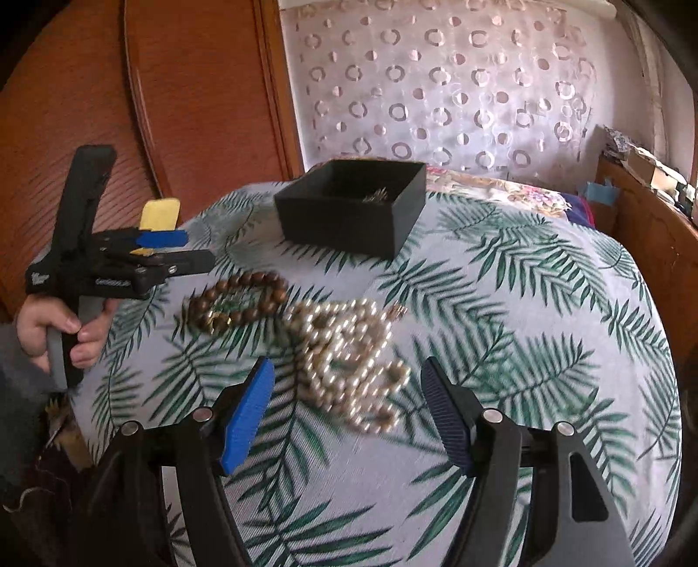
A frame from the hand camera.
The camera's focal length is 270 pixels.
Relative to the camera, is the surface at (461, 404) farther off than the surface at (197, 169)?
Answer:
No
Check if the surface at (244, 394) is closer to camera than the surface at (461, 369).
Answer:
Yes
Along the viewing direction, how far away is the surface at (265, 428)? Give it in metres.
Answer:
~0.140 m
